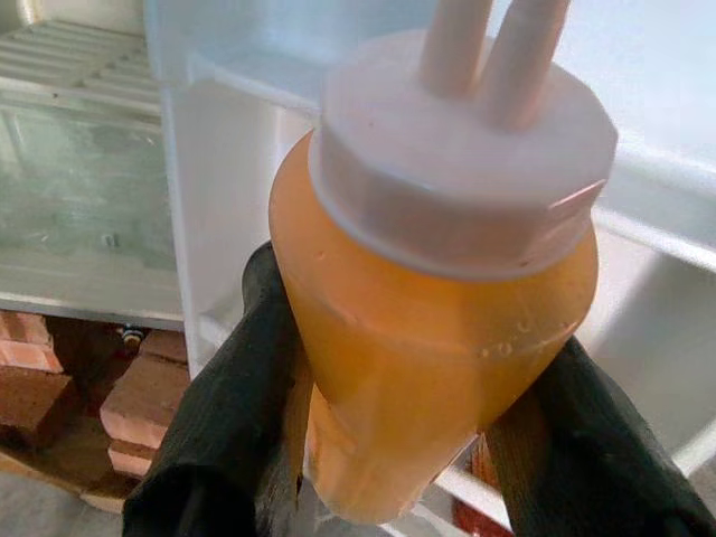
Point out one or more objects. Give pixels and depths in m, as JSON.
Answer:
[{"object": "orange bottle", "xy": [435, 337], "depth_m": 0.053}]

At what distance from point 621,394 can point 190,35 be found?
10.21 inches

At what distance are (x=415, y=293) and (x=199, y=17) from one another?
0.248m

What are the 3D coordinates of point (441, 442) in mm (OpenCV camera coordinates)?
(14, 29, 72)

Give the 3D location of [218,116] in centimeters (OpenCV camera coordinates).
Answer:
(-8.7, -9.3, 28.4)

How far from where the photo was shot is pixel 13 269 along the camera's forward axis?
0.591 m

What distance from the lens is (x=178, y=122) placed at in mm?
270

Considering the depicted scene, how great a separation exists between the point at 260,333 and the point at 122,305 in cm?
58.7

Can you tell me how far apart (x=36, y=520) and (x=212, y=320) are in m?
0.468

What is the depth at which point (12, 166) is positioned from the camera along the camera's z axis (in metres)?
0.557

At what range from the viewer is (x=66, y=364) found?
0.682 metres

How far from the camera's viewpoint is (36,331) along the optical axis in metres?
0.626

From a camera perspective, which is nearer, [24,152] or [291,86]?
[291,86]

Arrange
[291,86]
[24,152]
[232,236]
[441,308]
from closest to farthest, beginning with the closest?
[441,308] → [291,86] → [232,236] → [24,152]

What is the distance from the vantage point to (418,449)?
74 mm

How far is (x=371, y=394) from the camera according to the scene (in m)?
0.063

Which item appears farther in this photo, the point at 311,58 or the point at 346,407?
the point at 311,58

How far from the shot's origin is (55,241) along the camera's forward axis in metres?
0.619
